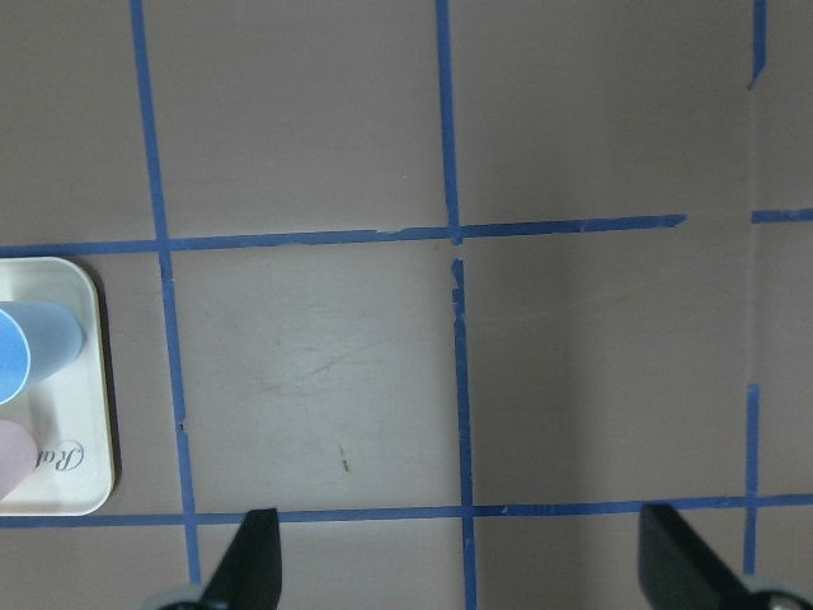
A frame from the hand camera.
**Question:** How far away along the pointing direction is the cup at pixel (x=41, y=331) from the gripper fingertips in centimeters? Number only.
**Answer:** 26.7

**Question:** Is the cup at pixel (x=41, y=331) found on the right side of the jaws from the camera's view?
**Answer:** no

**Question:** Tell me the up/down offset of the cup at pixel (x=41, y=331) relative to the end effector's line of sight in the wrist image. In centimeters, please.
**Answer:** 1.2 up

